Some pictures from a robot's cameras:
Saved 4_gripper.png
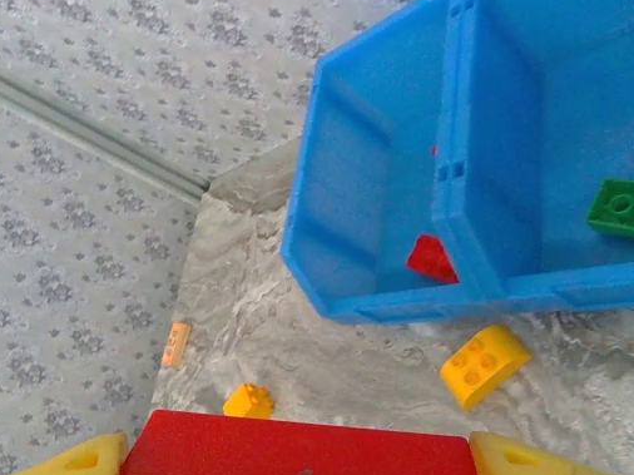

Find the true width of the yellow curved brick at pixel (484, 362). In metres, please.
0.036

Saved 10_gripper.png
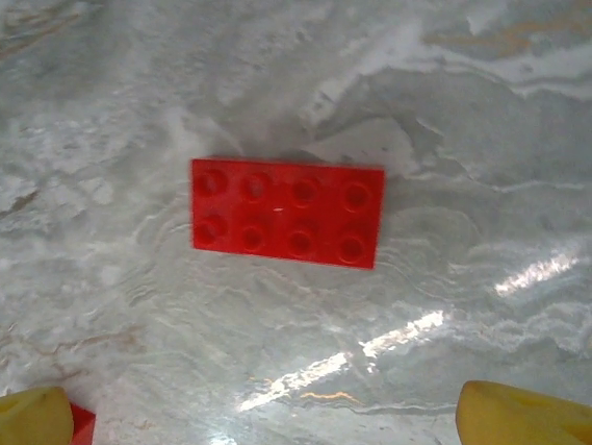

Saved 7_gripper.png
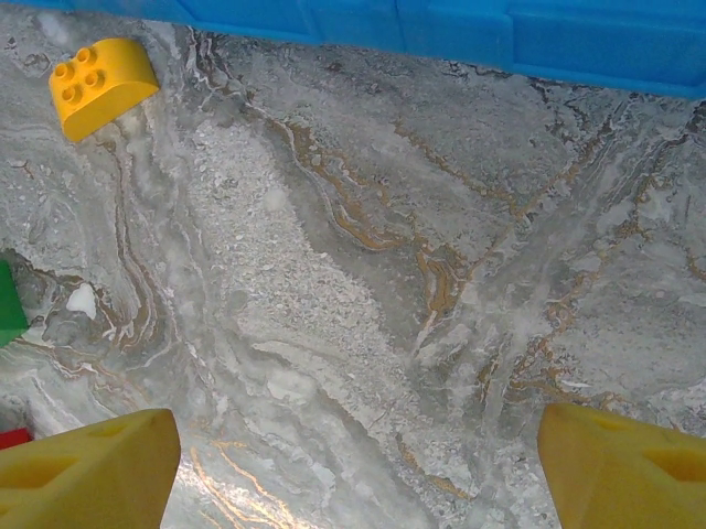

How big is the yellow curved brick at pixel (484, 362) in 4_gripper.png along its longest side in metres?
0.060

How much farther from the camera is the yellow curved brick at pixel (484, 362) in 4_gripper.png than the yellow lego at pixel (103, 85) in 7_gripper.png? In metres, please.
0.111

